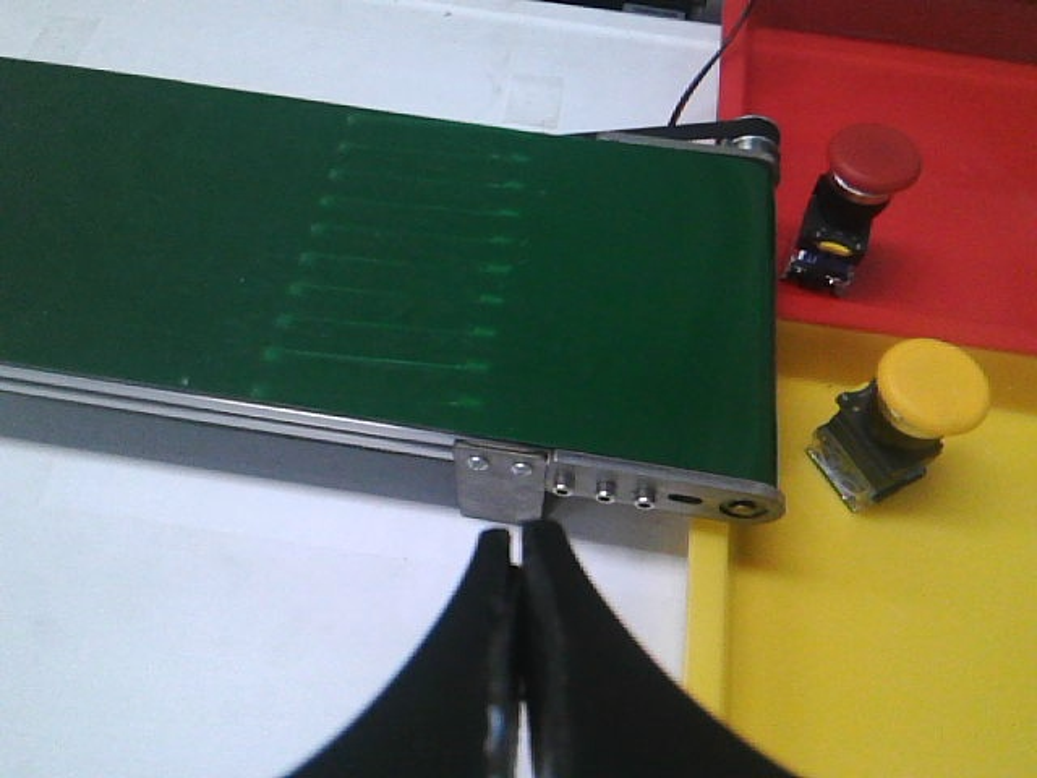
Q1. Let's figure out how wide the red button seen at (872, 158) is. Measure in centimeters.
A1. 3.7 cm

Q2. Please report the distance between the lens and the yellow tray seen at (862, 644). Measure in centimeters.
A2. The camera is 30.9 cm from the yellow tray seen at (862, 644).

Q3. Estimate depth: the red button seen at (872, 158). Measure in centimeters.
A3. The depth is 33.4 cm.

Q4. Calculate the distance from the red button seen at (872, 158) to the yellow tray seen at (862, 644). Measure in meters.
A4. Approximately 0.195 m.

